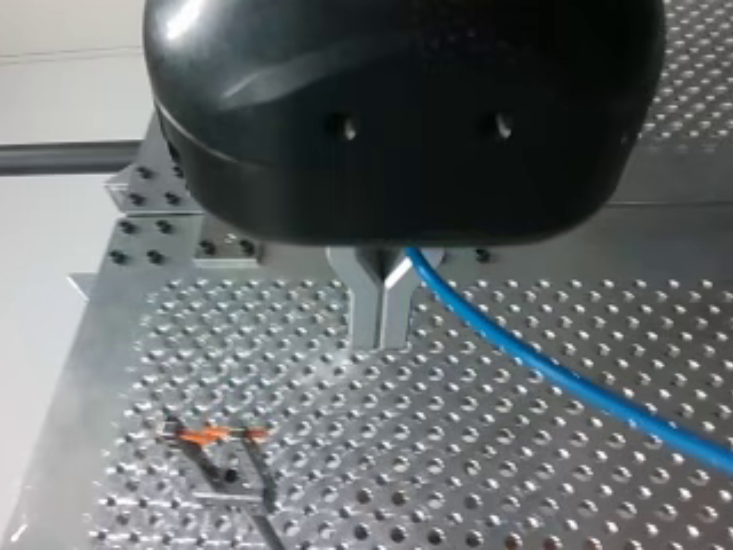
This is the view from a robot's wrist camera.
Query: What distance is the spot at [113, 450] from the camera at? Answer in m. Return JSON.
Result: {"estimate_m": 0.424}
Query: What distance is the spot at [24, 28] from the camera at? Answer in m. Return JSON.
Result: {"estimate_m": 1.808}
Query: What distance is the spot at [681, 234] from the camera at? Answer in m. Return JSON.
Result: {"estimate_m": 0.484}
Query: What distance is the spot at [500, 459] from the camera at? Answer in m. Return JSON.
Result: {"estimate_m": 0.399}
